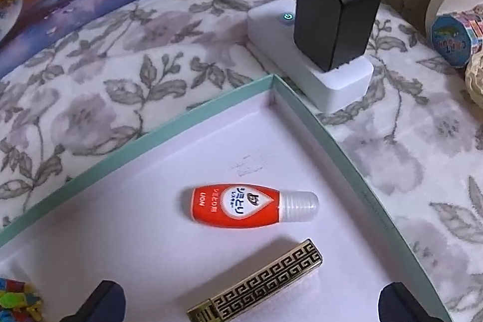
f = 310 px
What's nearer the camera in this picture, the orange glue bottle at pixel (222, 205) or the floral blanket at pixel (158, 57)?
(a) the floral blanket (b) the orange glue bottle
Answer: b
gripper aperture needed for the orange glue bottle at pixel (222, 205)?
(a) 2.4cm (b) 4.2cm
Answer: a
What is the true length of the orange glue bottle at pixel (222, 205), not its size in pixels?
(a) 4.2cm (b) 2.4cm (c) 13.5cm (d) 7.6cm
Answer: d
Quick check: how far is the orange glue bottle at pixel (222, 205) from the floral blanket at pixel (158, 57)?
(a) 16.5cm (b) 9.1cm
Answer: a
